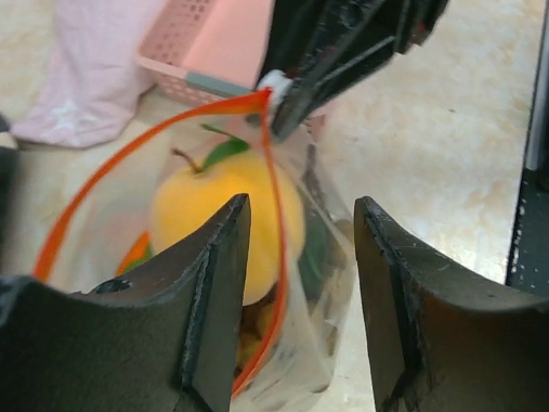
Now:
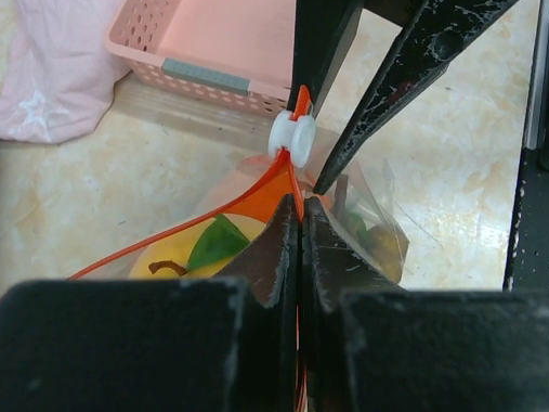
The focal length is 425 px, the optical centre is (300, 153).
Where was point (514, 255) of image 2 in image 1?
[513, 270]
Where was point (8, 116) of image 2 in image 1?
[41, 121]
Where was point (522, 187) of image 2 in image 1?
[522, 205]
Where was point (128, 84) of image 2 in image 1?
[152, 97]
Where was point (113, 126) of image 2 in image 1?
[135, 134]
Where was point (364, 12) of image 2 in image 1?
hidden
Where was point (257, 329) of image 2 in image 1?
on the gripper
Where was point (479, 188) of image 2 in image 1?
[480, 204]
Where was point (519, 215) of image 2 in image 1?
[518, 232]
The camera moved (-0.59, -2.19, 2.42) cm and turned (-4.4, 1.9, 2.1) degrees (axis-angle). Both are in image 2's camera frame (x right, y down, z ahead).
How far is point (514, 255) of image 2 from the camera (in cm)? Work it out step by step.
Same point in image 1: (513, 270)
Lens distortion: small
With the camera's turn undone = (513, 270) rotated by (4.4, -1.9, -2.1) degrees = (496, 227)
Shift in y = 227 - 255 = -28 px
Pixels from centre = 227 - 153 = 74 px
Depth = (focal length * move down - pixels from centre * move ahead) / shift = (425 * (-2.19) - 74 * 2.42) / (-28) = (-930.75 - 179.08) / (-28) = -1109.83 / (-28) = 39.6 cm
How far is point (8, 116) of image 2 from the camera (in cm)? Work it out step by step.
Same point in image 1: (41, 121)
Lens distortion: small
With the camera's turn undone = (41, 121) rotated by (4.4, -1.9, -2.1) degrees = (17, 97)
Shift in y = 97 - 116 = -19 px
Pixels from centre = 97 - 153 = -56 px
Depth = (focal length * move down - pixels from centre * move ahead) / shift = (425 * (-2.19) - (-56) * 2.42) / (-19) = (-930.75 - (-135.52)) / (-19) = -795.23 / (-19) = 41.9 cm
